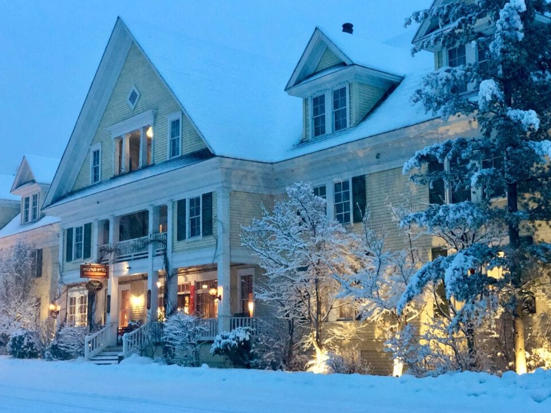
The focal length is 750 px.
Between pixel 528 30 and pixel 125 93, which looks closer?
pixel 528 30

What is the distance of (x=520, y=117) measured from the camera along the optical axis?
560 inches

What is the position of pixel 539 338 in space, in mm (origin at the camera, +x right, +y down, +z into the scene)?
(6222, 3104, 17635)

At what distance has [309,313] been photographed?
20666 mm

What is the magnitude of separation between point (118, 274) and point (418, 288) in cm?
1742

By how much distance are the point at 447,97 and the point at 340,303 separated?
28.5 ft

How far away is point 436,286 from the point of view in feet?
56.0

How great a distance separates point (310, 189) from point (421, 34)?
225 inches

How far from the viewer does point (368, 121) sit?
23609mm

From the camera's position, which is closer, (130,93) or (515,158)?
(515,158)

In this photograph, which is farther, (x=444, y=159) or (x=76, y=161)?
(x=76, y=161)

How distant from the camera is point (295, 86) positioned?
2529 cm

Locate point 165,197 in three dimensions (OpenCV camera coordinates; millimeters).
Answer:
(-4081, -342, 28026)

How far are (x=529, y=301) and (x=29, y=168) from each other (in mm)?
29492

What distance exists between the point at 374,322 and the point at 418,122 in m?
5.95

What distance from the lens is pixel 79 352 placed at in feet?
95.5

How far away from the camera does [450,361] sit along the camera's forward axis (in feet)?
54.2

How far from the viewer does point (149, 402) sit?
14094 mm

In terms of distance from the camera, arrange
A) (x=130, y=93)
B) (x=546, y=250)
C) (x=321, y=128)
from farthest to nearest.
(x=130, y=93), (x=321, y=128), (x=546, y=250)

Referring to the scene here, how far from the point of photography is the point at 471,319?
15308 mm

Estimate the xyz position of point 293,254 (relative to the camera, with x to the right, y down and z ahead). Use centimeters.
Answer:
(50, 131, 2044)

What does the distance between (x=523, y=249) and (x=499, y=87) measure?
334 cm

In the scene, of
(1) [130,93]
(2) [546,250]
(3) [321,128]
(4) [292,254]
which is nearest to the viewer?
(2) [546,250]
